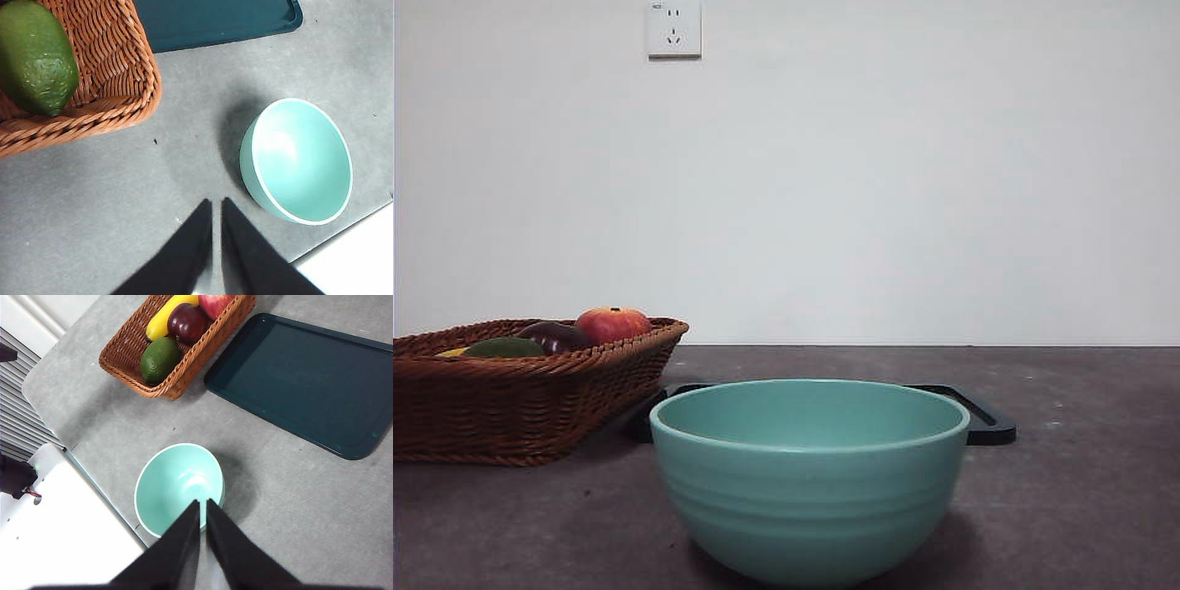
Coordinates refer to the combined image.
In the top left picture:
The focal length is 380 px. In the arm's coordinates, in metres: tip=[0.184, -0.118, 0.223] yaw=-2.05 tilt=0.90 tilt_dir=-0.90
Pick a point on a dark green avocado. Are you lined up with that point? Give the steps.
Dark green avocado: pixel (32, 57)
Going straight down, the gripper lands at: (93, 262)
Error right in the image ≈ -0.070 m
Error up in the image ≈ 0.121 m
Image right, in the arm's axes = (cos(yaw), sin(yaw)) = (cos(-2.05), sin(-2.05)) = (-0.461, -0.887)
Image up, in the arm's axes = (-sin(yaw), cos(yaw)) = (0.887, -0.461)
Move = error right · image right + error up · image up = -0.070 · (-0.461, -0.887) + 0.121 · (0.887, -0.461) = (0.140, 0.006) m
New position = tip + move = (0.184, -0.118) + (0.140, 0.006) = (0.324, -0.112) m
Distance to move = √(0.140² + 0.006²) = 0.140 m
Lined up (within 0.02 m)? 0.140 ≥ 0.02, so no
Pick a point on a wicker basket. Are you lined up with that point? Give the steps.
Wicker basket: pixel (115, 43)
Going straight down, the gripper lands at: (93, 262)
Error right in the image ≈ -0.015 m, ignoring height (the point only appears right of the landing spot because of the viewpoint)
Error up in the image ≈ 0.161 m
Image right, in the arm's axes = (cos(yaw), sin(yaw)) = (cos(-2.05), sin(-2.05)) = (-0.461, -0.887)
Image up, in the arm's axes = (-sin(yaw), cos(yaw)) = (0.887, -0.461)
Move = error right · image right + error up · image up = -0.015 · (-0.461, -0.887) + 0.161 · (0.887, -0.461) = (0.150, -0.061) m
New position = tip + move = (0.184, -0.118) + (0.150, -0.061) = (0.334, -0.179) m
Distance to move = √(0.150² + (-0.061)²) = 0.162 m
Lined up (within 0.02 m)? 0.162 ≥ 0.02, so no
